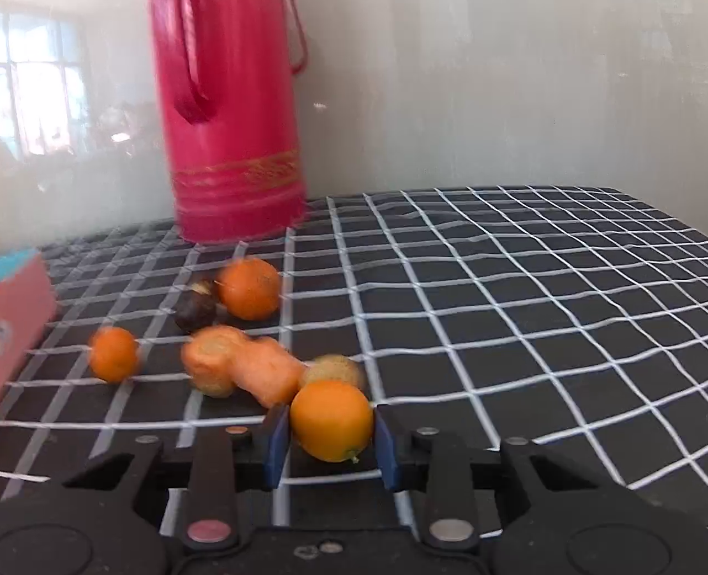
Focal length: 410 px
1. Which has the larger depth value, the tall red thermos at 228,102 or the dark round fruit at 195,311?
That's the tall red thermos.
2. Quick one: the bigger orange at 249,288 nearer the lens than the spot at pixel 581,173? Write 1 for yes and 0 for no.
1
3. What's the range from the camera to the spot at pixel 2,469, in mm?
The camera is 136 mm from the spot at pixel 2,469.
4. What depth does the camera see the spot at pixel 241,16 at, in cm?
I'd estimate 30.3 cm.
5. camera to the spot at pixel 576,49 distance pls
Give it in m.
It's roughly 0.474 m from the lens.
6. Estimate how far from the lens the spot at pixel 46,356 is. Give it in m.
Close to 0.227 m.
